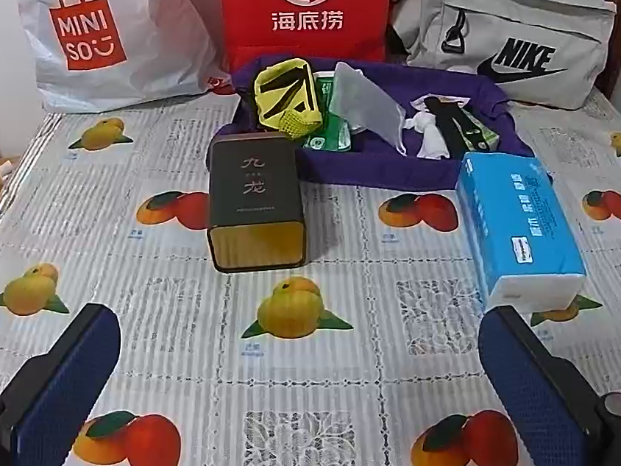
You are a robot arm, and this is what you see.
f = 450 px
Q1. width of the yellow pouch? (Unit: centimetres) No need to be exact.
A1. About 7 cm.

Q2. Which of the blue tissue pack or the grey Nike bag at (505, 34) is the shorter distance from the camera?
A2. The blue tissue pack.

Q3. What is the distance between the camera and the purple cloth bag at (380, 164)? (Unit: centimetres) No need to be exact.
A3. About 46 cm.

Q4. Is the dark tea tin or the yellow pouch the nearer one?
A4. The dark tea tin.

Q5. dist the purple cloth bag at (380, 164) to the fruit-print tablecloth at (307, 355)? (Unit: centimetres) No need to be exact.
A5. About 21 cm.

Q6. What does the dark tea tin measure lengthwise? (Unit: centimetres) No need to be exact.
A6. About 13 cm.

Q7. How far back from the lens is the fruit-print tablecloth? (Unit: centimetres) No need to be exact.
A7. About 33 cm.

